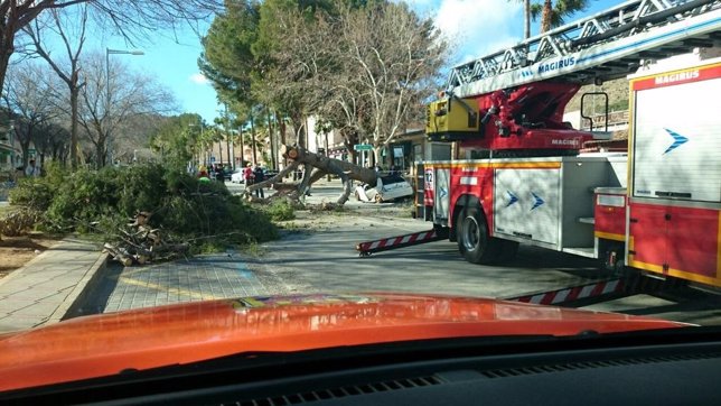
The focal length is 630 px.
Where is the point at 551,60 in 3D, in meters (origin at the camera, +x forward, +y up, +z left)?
(11.11, 2.50, -3.35)

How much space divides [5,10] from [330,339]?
11.6 m

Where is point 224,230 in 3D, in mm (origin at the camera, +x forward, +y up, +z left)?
(14461, -626, 3106)

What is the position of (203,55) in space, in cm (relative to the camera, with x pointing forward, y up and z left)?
(5150, 1197, 1279)

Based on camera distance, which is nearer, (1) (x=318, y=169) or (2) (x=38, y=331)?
(2) (x=38, y=331)

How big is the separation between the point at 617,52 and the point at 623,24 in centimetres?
51

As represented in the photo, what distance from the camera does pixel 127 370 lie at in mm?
2164

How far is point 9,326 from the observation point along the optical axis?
6688 mm

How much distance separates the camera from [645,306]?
7961 millimetres

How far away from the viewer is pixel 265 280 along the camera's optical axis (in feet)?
33.6

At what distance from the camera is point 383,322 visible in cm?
287

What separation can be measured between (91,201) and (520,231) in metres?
10.0

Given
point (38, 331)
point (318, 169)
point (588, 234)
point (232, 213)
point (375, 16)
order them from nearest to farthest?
point (38, 331), point (588, 234), point (232, 213), point (318, 169), point (375, 16)

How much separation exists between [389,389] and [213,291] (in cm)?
772

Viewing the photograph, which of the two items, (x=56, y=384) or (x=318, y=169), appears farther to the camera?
(x=318, y=169)

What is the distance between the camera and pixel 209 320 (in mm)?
3143

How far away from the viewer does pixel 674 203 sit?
6.61 m

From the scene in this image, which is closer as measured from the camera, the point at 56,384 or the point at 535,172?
the point at 56,384

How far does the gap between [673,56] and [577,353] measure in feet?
25.0

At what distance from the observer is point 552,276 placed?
1009 cm

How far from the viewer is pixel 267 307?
347 centimetres

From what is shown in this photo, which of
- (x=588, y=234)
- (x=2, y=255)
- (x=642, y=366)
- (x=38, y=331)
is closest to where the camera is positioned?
(x=642, y=366)

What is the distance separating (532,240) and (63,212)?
1093 centimetres
